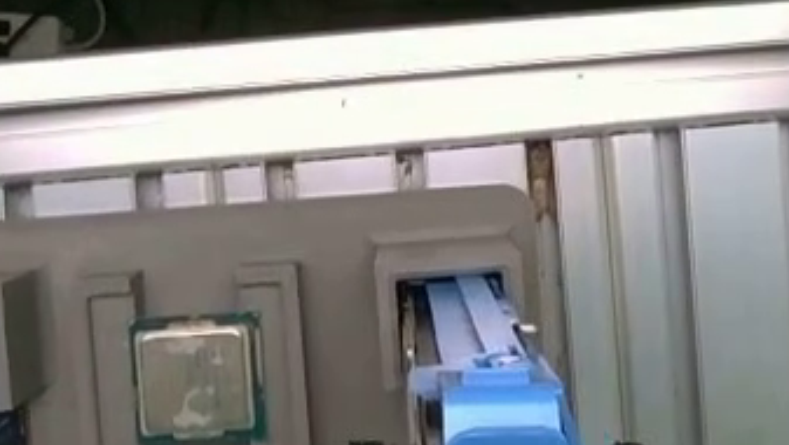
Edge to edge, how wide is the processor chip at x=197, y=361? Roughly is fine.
To grasp the processor chip at x=197, y=361, the gripper must open about 3 centimetres.
